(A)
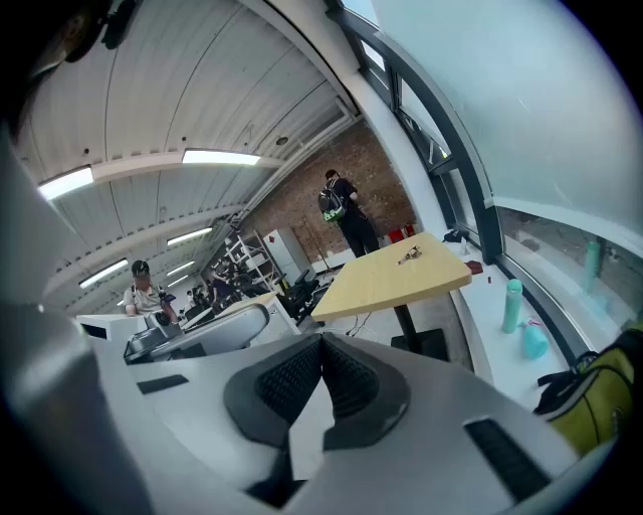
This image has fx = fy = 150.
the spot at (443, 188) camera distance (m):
1.36
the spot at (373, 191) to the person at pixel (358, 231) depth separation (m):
0.64
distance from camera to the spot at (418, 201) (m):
1.57
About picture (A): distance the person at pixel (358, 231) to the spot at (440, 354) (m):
1.74
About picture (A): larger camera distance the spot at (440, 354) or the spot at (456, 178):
spot at (456, 178)
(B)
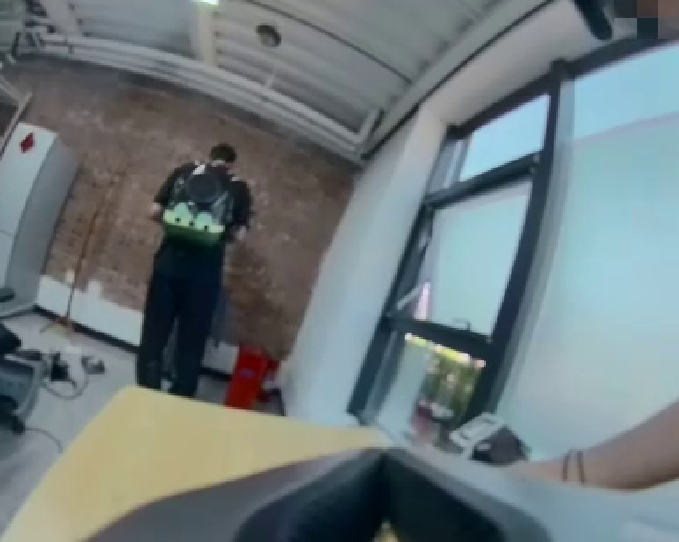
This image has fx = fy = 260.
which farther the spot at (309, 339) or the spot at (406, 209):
spot at (309, 339)
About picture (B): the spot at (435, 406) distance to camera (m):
1.22
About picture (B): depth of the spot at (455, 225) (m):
1.56
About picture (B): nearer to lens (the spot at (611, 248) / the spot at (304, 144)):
spot at (611, 248)
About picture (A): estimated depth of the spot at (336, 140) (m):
2.65
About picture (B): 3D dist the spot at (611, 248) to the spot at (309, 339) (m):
2.02
